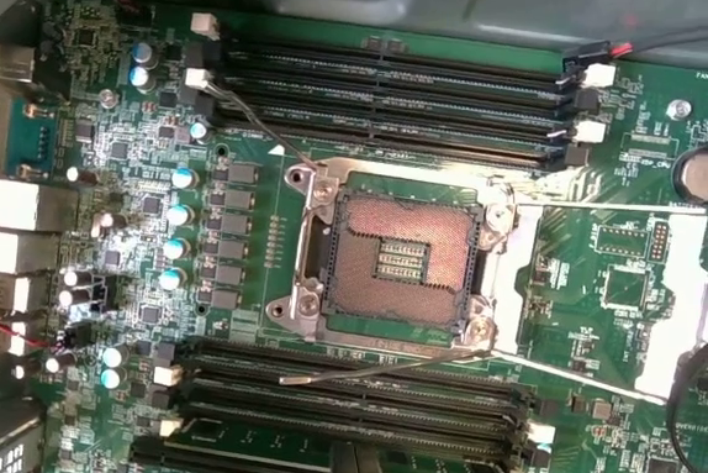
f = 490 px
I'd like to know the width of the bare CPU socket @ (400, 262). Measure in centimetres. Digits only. 5.8
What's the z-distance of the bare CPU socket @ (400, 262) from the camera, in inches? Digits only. 7.9
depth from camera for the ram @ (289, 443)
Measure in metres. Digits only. 0.193
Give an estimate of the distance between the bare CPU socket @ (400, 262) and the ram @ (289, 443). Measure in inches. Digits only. 3.4
